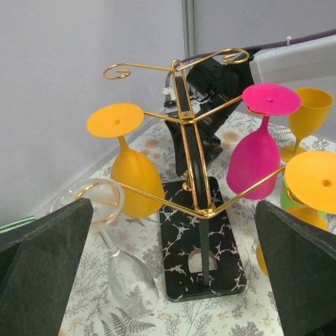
The distance between the lens and the spot at [322, 79] is 68.0 centimetres.
The distance between the lens and the rack at [196, 169] is 29.8 centimetres.
The distance between the lens and the spot at [73, 206] is 13.1 centimetres.
The distance between the lens and the spot at [121, 268] is 30.7 centimetres.
The distance between the lens and the spot at [212, 164] is 68.8 centimetres.
The distance between the lens and the spot at [65, 141] is 64.7 centimetres.
